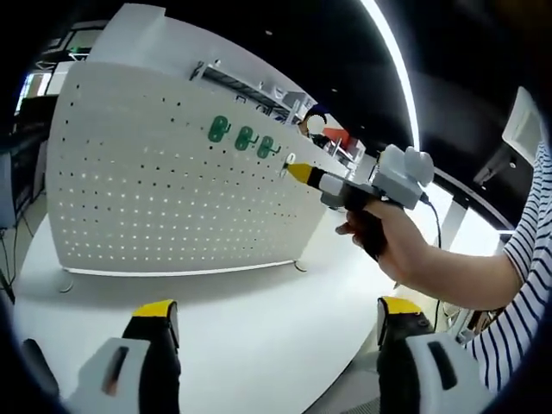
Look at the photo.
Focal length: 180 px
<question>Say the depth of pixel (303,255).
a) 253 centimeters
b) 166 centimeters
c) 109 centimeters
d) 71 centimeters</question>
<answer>d) 71 centimeters</answer>
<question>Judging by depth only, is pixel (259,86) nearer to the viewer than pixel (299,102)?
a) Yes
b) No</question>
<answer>a) Yes</answer>
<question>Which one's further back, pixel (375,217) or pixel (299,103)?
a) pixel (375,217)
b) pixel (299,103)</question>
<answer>b) pixel (299,103)</answer>
